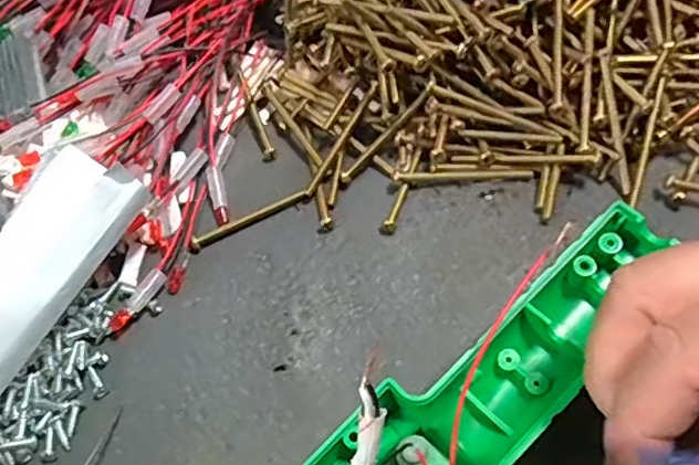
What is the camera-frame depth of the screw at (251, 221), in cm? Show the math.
Edges: (191, 246), (303, 193)
Physical size parallel to the image plane ≈ 5.3 cm
Size in pixels = √((303 - 191)² + (246 - 193)²) = 124 px
Focal length ≈ 610 px
Depth = focal length × physical size / size in pixels = 610 × 5.3 / 124 = 26.1 cm
